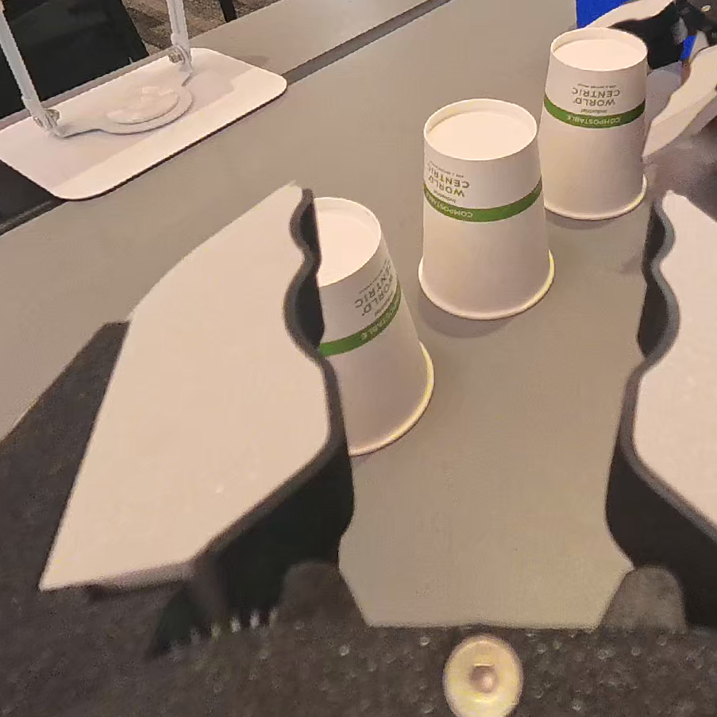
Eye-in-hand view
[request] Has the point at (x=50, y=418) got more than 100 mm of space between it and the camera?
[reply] no
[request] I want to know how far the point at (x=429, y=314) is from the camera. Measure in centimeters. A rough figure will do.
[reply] about 40 cm
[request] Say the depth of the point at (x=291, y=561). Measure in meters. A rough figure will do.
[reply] about 0.08 m
